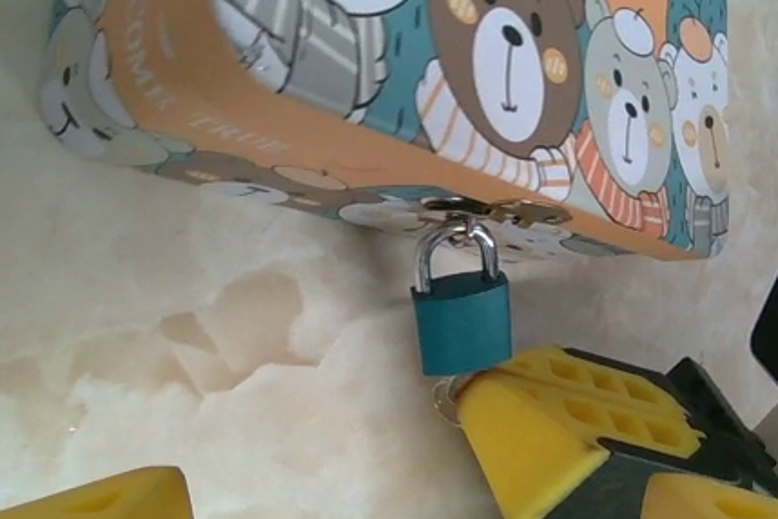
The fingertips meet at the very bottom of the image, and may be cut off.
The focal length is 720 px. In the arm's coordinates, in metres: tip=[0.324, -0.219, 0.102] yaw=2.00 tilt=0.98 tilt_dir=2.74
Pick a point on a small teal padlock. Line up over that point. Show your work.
Small teal padlock: at (463, 316)
Spot straight below the gripper: (117, 444)
Error right in the image ≈ 0.067 m
Error up in the image ≈ 0.029 m
Image right, in the arm's axes = (cos(yaw), sin(yaw)) = (cos(2.00), sin(2.00)) = (-0.416, 0.909)
Image up, in the arm's axes = (-sin(yaw), cos(yaw)) = (-0.909, -0.416)
Move = error right · image right + error up · image up = 0.067 · (-0.416, 0.909) + 0.029 · (-0.909, -0.416) = (-0.054, 0.049) m
Goal = tip + move = (0.324, -0.219) + (-0.054, 0.049) = (0.270, -0.170) m
Length of the move = √((-0.054)² + 0.049²) = 0.073 m
Lined up before moving (within 0.02 m)? 0.073 ≥ 0.02, so no
